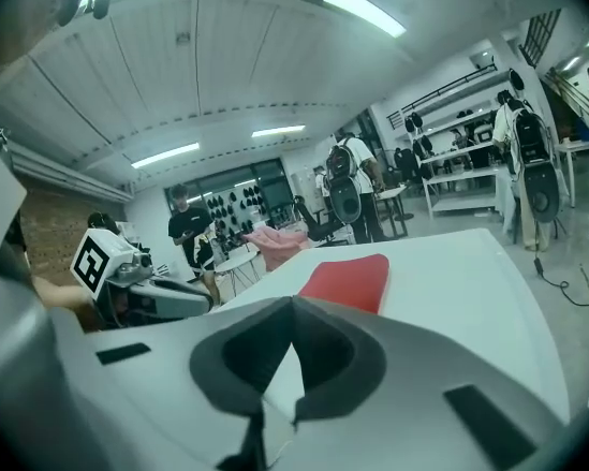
Query: depth of pixel x=247, y=82
I need it in feet. Use a full sentence.
Result: The range from the camera to pixel x=247, y=82 is 5.4ft.
Query: What's the distance from my viewpoint to pixel x=168, y=282 in feet? Use a full sentence.
Result: From where the picture was taken, pixel x=168, y=282 is about 0.7ft away.
Query: If I drew a straight line from pixel x=374, y=163 to pixel x=230, y=232, how long would it be in feet? Use a full sentence.
Result: Taking depth into account, pixel x=374, y=163 and pixel x=230, y=232 are 13.1ft apart.
Query: What is the direct line distance between pixel x=168, y=282 and pixel x=247, y=82 in feet? Use a full sentence.
Result: In the real scene, pixel x=168, y=282 and pixel x=247, y=82 are separated by 8.7ft, point to point.
Query: Find the real distance, not the image one, between pixel x=392, y=237 and pixel x=238, y=78. I need it in feet. Use a full sentence.
Result: The distance from pixel x=392, y=237 to pixel x=238, y=78 is 10.5ft.
